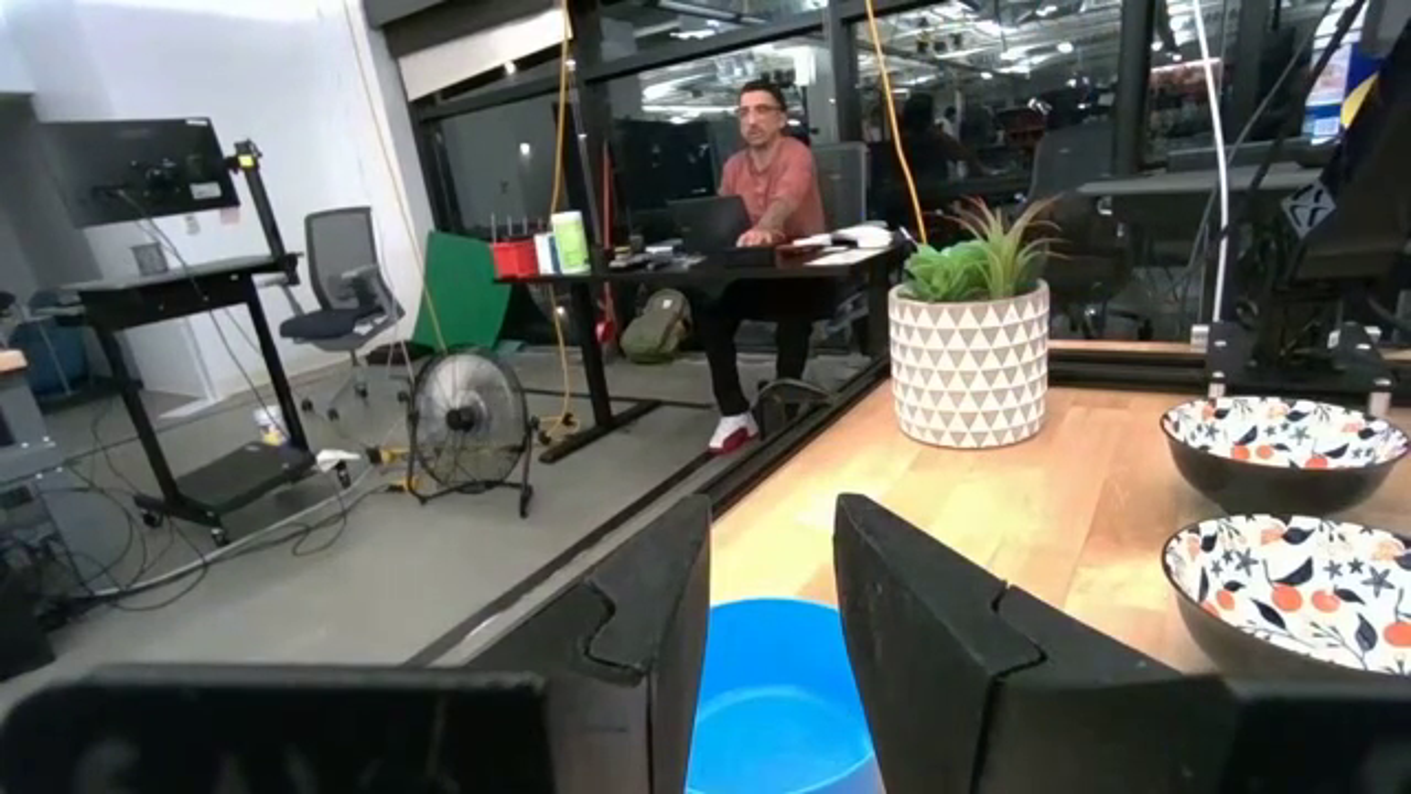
Judging by the image, how wide do you think the monitor @ (139, 168) is? No need to be exact. Reply in plain English. Answer: 344 mm, roughly.
Is it the blue bowl or the monitor @ (139, 168) that's farther from the camera? Reply in plain English. Answer: The more distant is the monitor.
